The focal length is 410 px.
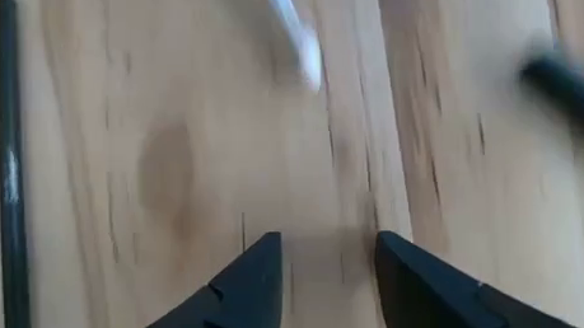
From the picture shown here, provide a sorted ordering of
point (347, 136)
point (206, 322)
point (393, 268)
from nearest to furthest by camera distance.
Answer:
point (206, 322) < point (393, 268) < point (347, 136)

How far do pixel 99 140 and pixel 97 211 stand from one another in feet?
0.066

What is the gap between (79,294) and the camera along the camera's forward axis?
114mm

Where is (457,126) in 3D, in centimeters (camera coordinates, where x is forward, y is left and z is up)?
(10.8, -4.4, 1.0)

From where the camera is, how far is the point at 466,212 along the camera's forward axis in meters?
0.107

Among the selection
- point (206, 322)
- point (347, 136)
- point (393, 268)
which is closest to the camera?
point (206, 322)

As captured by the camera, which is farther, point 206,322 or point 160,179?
point 160,179

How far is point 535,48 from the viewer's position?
0.353ft

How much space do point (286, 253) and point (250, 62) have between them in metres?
0.053

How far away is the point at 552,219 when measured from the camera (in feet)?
0.345

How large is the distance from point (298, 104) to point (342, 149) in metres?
0.017

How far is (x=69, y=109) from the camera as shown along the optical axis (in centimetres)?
11.8

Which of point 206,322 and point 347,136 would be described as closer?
point 206,322

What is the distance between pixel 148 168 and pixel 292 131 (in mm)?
41

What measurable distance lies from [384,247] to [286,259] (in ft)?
0.090

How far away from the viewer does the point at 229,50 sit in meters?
0.115

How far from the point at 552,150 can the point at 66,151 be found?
132 millimetres

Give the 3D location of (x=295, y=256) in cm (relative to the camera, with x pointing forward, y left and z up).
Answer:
(11.0, -0.1, -2.5)

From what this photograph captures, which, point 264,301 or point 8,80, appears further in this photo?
point 8,80

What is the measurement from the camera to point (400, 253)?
9.0 centimetres

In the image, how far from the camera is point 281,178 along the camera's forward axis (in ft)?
0.366

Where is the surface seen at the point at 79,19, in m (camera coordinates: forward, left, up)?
(0.119, 0.061, 0.041)

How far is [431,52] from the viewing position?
0.361 feet
